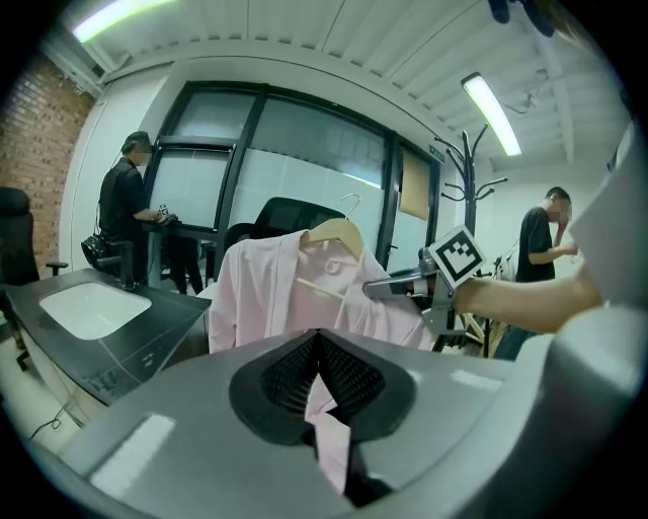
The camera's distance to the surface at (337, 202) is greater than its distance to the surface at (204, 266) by 31 centimeters.
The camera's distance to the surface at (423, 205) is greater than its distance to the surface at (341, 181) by 31 centimeters.
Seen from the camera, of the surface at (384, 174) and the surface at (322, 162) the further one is the surface at (384, 174).
